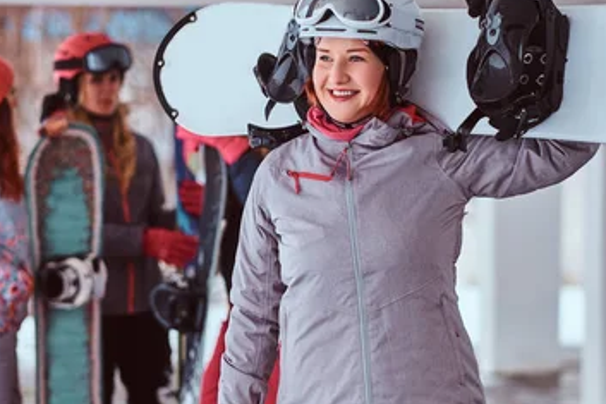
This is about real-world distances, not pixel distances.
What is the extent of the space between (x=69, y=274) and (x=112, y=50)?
104cm

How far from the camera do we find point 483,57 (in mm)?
5597

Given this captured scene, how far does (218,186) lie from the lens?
8.97m

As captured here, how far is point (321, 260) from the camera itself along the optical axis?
5.50 metres

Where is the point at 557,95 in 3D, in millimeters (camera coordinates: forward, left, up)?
(5574, -469, 196)

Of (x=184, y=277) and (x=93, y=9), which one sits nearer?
(x=184, y=277)

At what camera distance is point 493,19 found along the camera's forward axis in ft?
18.3

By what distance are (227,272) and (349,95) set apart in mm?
3580

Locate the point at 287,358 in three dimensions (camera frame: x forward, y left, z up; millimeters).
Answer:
(5637, 29, -292)

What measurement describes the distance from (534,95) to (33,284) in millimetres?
3634

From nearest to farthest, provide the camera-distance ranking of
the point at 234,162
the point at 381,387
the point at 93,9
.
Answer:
the point at 381,387, the point at 234,162, the point at 93,9

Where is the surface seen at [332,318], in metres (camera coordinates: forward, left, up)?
(5.49, -0.05, -0.21)

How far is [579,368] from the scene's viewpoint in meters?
19.6

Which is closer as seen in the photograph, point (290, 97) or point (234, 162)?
point (290, 97)

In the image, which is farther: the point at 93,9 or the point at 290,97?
the point at 93,9

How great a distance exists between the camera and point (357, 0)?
554 centimetres

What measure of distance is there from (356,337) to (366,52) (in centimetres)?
55

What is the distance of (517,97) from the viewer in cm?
553

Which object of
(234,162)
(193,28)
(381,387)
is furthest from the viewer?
(234,162)

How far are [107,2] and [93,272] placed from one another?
1000 millimetres

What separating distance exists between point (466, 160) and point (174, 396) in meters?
4.81

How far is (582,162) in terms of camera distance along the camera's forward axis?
558 centimetres

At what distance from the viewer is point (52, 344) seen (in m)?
9.08
